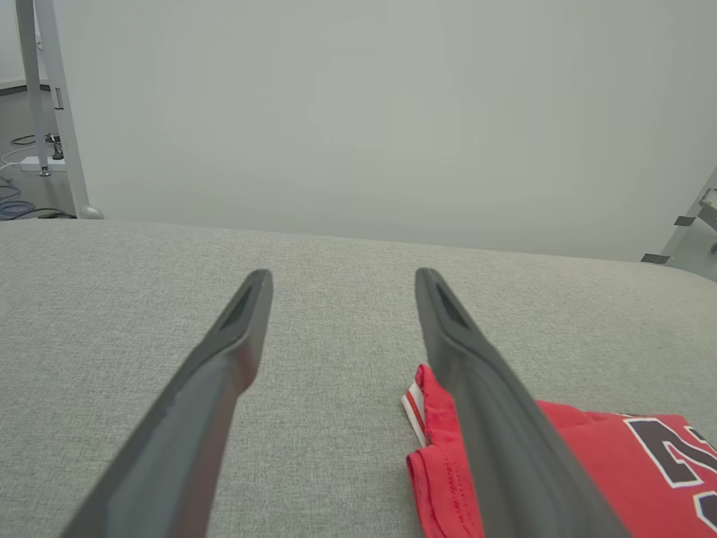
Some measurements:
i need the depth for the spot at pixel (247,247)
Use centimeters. 40.3 cm
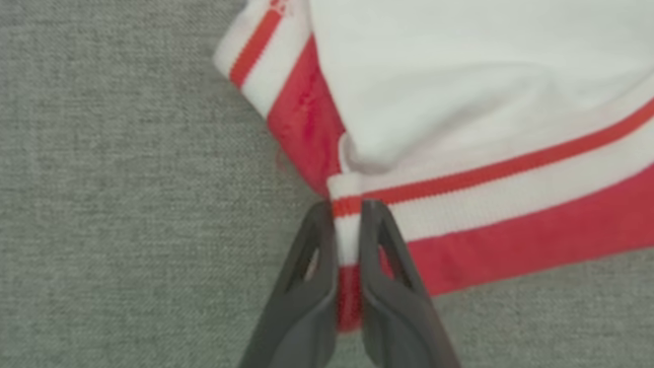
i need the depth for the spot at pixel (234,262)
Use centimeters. 12.0 cm
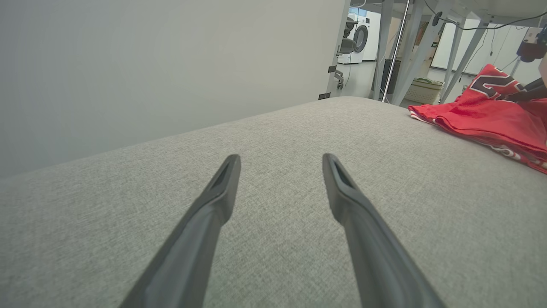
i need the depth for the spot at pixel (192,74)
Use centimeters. 45.2 cm
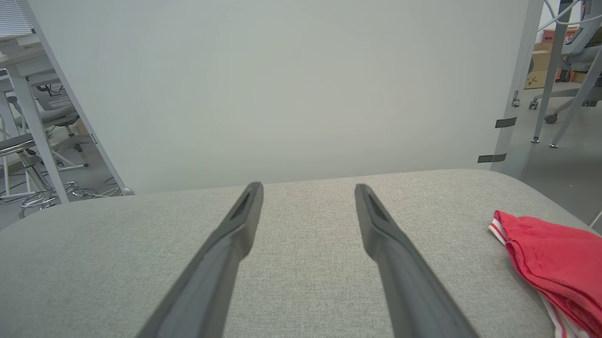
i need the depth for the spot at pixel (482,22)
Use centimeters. 45.3 cm
